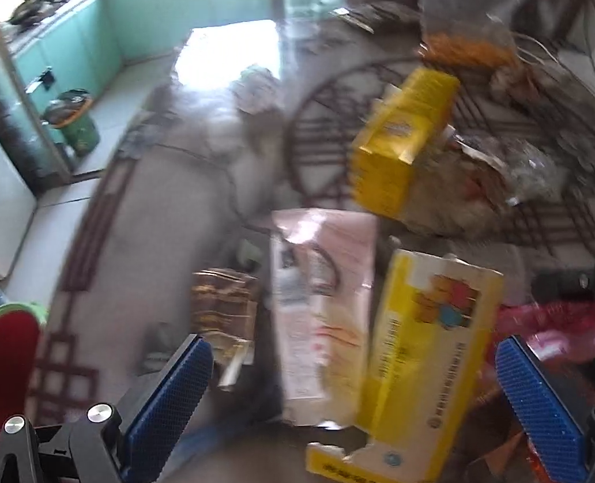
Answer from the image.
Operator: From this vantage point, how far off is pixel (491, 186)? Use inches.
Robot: 8.0
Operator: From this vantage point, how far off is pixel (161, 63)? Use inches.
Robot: 92.0
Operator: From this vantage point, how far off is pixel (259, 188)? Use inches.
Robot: 13.3
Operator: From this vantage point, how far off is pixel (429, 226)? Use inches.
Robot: 8.9
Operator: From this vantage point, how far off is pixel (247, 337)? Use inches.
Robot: 8.9
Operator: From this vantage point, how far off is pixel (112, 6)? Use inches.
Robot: 78.5
